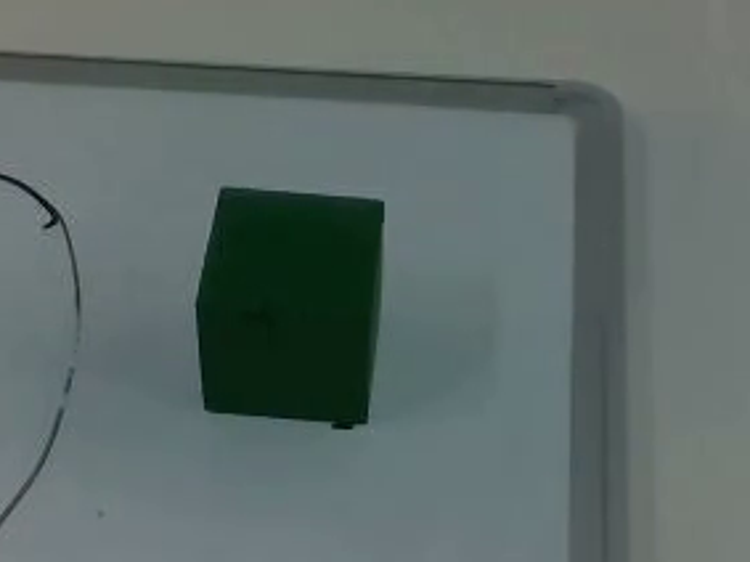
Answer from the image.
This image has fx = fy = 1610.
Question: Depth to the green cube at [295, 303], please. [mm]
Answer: 448 mm

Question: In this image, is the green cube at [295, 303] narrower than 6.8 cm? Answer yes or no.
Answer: yes

